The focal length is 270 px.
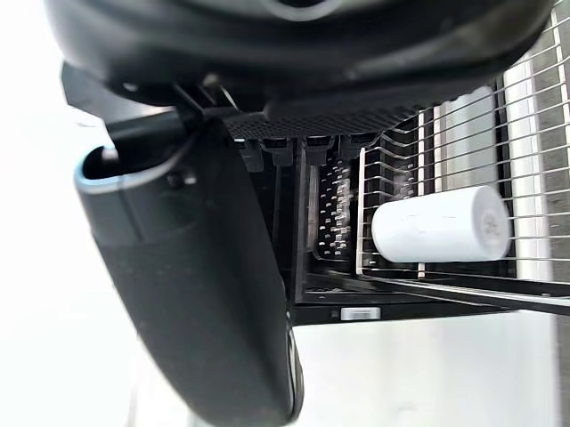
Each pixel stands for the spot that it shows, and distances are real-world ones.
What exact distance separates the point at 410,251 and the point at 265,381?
0.913 ft

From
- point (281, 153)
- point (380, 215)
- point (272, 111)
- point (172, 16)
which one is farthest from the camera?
point (380, 215)

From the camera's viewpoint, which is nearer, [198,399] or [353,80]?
[353,80]

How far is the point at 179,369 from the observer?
63mm

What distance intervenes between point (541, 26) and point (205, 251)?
0.240ft

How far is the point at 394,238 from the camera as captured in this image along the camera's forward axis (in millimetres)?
320

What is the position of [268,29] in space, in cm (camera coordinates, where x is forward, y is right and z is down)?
(4.1, -0.3, -2.9)

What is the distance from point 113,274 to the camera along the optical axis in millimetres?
52

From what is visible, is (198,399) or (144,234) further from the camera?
(198,399)

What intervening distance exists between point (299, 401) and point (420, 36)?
9.9 centimetres

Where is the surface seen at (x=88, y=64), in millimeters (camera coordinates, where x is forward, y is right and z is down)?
(45, -34, -26)

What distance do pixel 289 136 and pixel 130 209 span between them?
0.053m

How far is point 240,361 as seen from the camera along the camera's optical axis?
6.5 cm

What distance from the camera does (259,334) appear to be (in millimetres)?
66

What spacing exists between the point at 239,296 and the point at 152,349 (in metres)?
0.023

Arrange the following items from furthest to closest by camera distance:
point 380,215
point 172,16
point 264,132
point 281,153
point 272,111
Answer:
point 380,215 > point 281,153 > point 264,132 > point 272,111 > point 172,16

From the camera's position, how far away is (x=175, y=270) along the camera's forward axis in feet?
0.169

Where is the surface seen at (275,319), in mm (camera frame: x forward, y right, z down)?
(75, -4, 29)

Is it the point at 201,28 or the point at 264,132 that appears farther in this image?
the point at 264,132

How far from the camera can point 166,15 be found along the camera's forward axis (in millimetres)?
39

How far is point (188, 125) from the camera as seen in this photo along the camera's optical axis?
0.166 ft

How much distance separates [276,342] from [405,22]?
74mm

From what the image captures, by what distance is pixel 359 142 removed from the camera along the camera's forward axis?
117 mm
